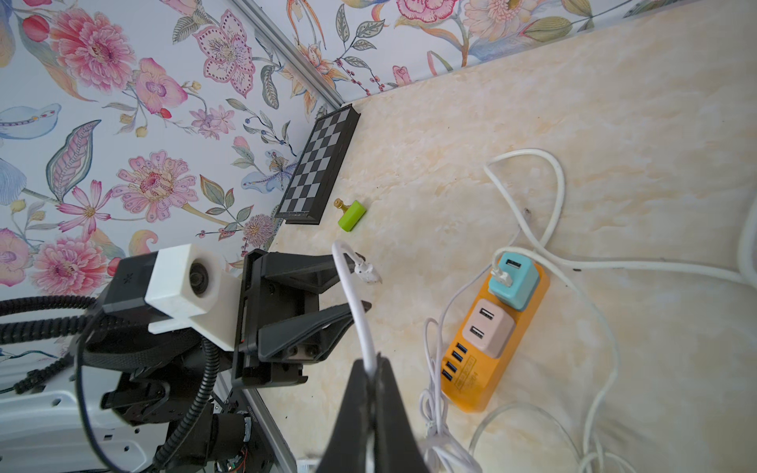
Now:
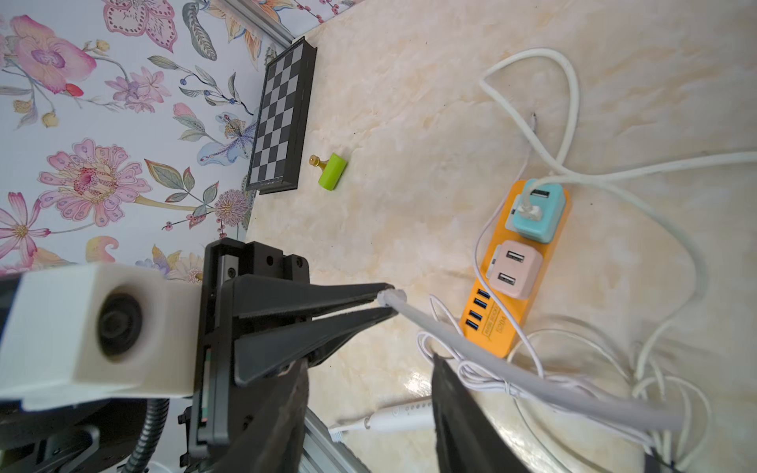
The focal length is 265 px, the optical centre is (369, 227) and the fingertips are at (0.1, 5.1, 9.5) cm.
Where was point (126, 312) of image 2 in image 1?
[201, 273]
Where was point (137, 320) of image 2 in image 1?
[206, 280]
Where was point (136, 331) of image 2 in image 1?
[205, 285]
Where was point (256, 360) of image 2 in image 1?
[272, 341]
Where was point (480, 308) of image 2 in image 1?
[457, 360]
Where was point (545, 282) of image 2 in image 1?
[519, 349]
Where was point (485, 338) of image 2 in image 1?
[456, 390]
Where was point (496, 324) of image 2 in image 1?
[468, 378]
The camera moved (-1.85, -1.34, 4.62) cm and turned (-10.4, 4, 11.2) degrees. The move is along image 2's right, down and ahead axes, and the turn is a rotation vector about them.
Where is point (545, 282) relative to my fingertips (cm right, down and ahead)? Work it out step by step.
Same point in image 1: (519, 349)
Lens distortion: small
With the camera's turn undone = (519, 349) rotated by (10.4, -4, -11.2) degrees = (503, 265)
Disparity in x = 503 - 545 = -42 px
Pixels from centre = 503 - 369 = 134 px
Depth = (focal length × move right - pixels from centre × move ahead) / disparity = (265 × (-1.85) - 134 × 4.62) / (-42) = (-490.25 - 619.08) / (-42) = -1109.33 / (-42) = 26.4 cm
Right of the camera ≈ 17.5 cm
Down from the camera ≈ 5.2 cm
From the fingertips = (right, down, depth) - fingertips = (17.5, 5.2, 26.4) - (0.1, 5.1, 9.5) = (17.4, 0.1, 16.9) cm
Would closing now pinch that exact spot? no
